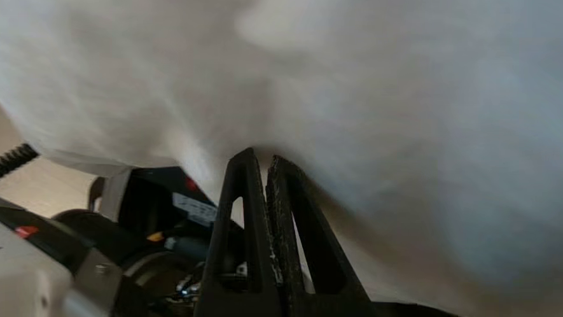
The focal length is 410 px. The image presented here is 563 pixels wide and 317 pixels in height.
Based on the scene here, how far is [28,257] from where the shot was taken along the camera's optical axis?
0.315 metres

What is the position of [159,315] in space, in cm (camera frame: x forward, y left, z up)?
(27.8, 8.7, -11.1)

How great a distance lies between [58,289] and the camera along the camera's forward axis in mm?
296

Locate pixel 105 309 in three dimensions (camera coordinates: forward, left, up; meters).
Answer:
(0.262, 0.120, -0.103)

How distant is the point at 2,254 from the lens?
308mm

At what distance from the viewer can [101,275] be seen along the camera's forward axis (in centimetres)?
31.3

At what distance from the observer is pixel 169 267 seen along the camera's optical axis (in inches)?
15.27

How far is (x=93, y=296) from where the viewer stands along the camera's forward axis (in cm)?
27.4

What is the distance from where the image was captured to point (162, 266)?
0.388 meters

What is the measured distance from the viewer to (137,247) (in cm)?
42.6

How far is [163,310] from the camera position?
0.285m

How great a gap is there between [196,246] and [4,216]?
10.80 inches

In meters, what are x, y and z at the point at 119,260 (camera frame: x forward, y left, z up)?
(0.383, 0.159, -0.099)
